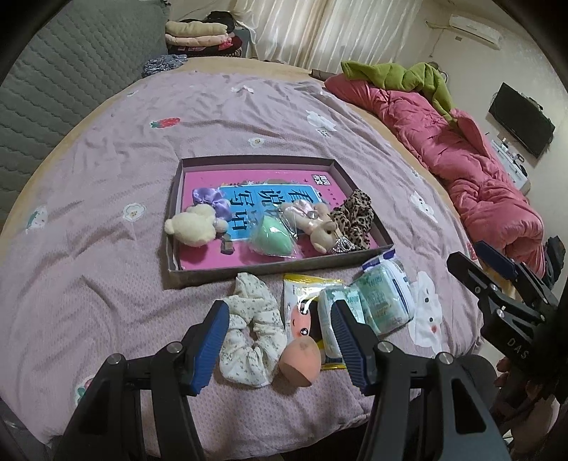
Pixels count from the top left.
What depth would a depth sensor at the camera report for point (285, 367)?
(1) 0.115 m
(2) 0.175 m
Answer:
(2)
Is point (388, 263) in front of point (393, 306), as seen from the camera?
(1) Yes
(2) No
Answer:
(2)
Tell me the distance between point (180, 137) and point (393, 306).
(1) 0.095 m
(2) 0.165 m
(3) 0.283 m
(4) 0.488 m
Answer:
(4)
